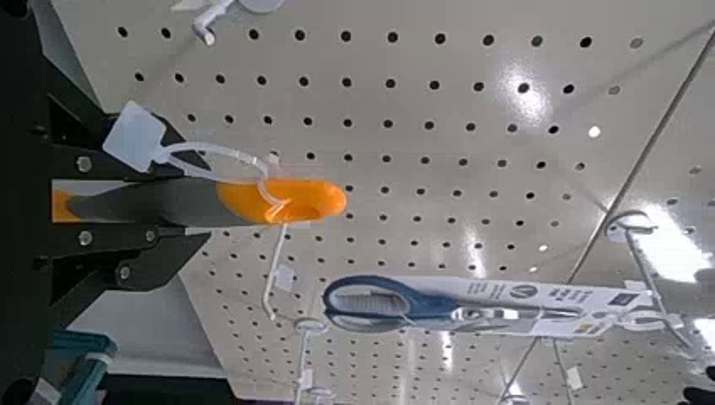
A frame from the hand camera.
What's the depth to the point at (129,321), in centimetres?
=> 51.8 cm
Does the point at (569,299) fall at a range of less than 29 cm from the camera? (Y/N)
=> Y
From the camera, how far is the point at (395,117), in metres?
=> 0.256 m
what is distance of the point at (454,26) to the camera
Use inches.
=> 8.5 in
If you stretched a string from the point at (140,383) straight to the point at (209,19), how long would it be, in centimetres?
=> 62.4 cm
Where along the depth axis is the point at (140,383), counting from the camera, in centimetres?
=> 57.5 cm
